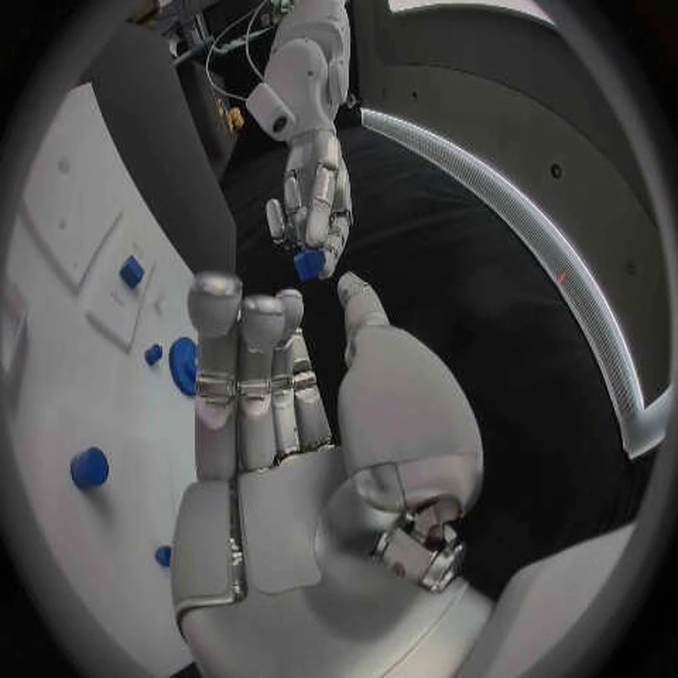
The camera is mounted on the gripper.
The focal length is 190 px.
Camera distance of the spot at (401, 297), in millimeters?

829 mm.

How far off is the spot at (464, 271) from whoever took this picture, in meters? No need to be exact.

0.83 m.

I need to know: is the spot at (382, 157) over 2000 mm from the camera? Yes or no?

No.

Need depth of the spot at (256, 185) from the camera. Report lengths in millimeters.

1346 mm.

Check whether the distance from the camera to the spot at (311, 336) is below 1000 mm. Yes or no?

Yes.

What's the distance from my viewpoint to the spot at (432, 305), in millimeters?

790 mm.

